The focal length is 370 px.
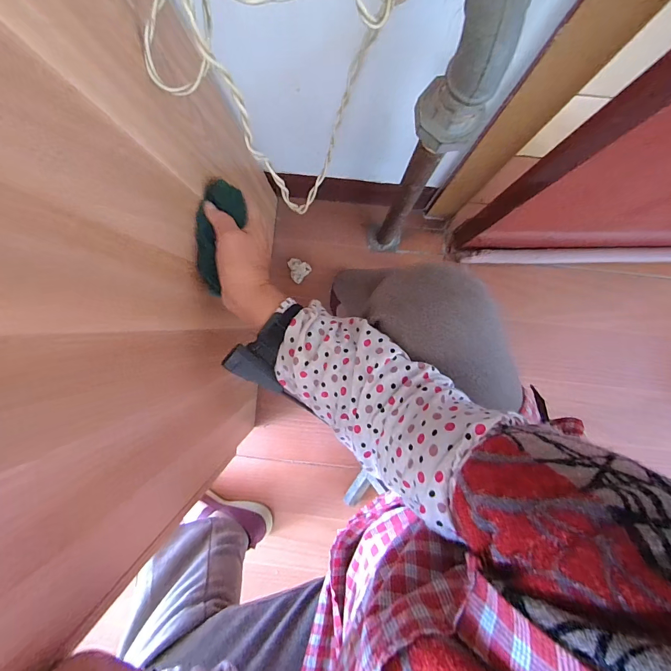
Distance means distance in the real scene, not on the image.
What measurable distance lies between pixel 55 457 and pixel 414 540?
260 millimetres

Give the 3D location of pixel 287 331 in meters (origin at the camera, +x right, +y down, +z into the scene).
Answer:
(-0.048, -0.004, 0.366)

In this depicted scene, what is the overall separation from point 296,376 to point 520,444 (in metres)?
0.211

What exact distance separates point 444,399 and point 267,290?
0.209 metres

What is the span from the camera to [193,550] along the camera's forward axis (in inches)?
25.08

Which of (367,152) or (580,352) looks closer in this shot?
(367,152)

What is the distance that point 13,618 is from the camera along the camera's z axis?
21.4 centimetres

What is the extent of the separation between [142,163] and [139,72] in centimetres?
6.5

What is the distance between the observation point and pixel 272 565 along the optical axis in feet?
2.769

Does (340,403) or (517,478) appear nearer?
(517,478)

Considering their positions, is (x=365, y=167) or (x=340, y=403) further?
(x=365, y=167)

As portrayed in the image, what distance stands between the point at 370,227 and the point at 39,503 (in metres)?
0.716

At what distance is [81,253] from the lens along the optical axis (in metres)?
0.234

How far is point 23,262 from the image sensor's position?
0.629 feet

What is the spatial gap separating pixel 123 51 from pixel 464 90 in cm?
24.4

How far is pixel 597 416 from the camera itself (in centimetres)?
82.1

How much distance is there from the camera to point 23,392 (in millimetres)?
208

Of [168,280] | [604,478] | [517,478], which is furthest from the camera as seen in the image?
[168,280]

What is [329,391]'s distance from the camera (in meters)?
0.365

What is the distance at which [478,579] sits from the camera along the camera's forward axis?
200 millimetres

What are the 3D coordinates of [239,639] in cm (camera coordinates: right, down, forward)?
(-11.4, 36.1, 43.8)

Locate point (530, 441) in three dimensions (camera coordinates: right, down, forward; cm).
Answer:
(12.3, 6.7, 23.3)

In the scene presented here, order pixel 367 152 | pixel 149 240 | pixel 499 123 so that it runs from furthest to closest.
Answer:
pixel 367 152 → pixel 499 123 → pixel 149 240
